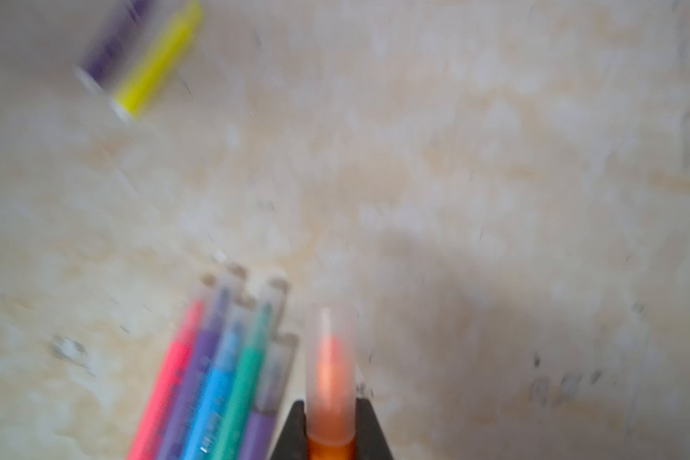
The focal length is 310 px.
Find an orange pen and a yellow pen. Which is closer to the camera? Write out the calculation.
Orange pen: at (321, 415), depth ≈ 8.2 cm
Yellow pen: at (143, 81), depth ≈ 27.1 cm
Compare the depths: 8.2 < 27.1
Closer to the camera: orange pen
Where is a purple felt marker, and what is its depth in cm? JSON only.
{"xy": [122, 27], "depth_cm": 29.1}
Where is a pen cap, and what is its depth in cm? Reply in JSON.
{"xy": [281, 350], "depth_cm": 19.3}
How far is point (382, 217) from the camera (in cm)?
21.2
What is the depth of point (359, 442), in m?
0.076
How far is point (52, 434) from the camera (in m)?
0.196
